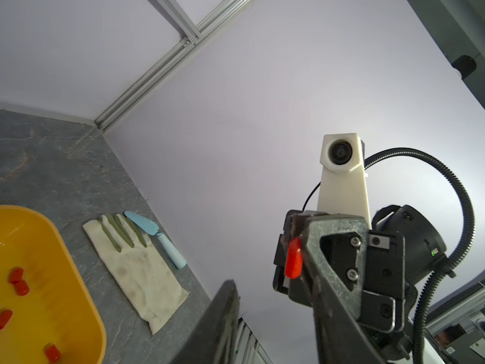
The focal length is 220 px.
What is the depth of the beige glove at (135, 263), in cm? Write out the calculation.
Real span ≈ 25.0 cm
Endpoints: (102, 216), (171, 315)
Span in pixels = sqrt((171 - 102)^2 + (315 - 216)^2) = 121 px
Depth = focal length * real span / span in pixels = 220 * 25.0 / 121 = 45.5 cm
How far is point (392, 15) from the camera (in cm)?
63.1
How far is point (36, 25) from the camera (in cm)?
40.2
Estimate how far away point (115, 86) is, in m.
0.629
